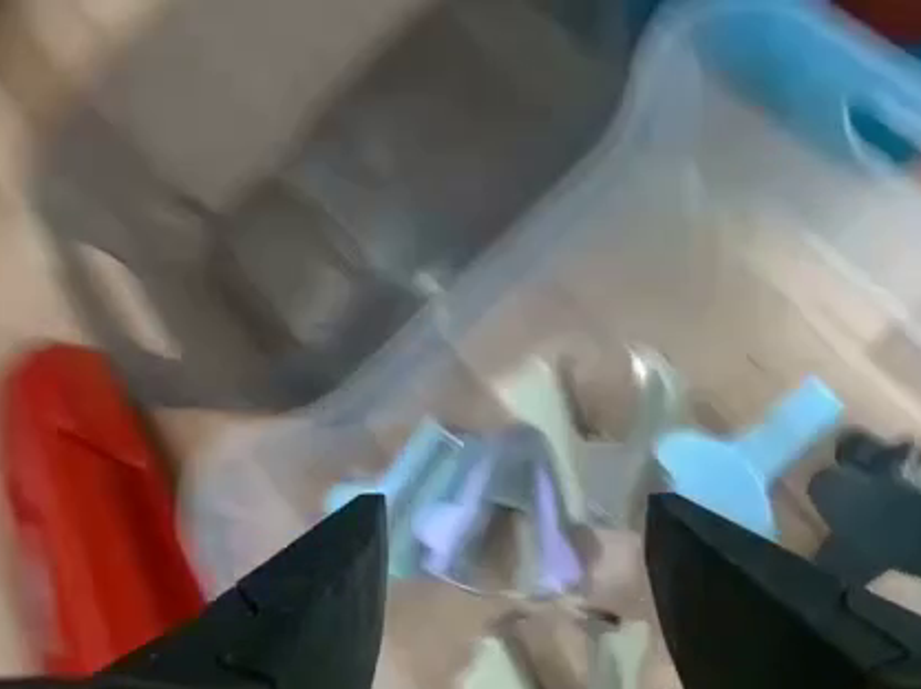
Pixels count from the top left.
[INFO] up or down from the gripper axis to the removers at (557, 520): Down.
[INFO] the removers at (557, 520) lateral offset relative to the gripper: 1.9 cm right.
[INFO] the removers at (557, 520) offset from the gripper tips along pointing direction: 9.1 cm.
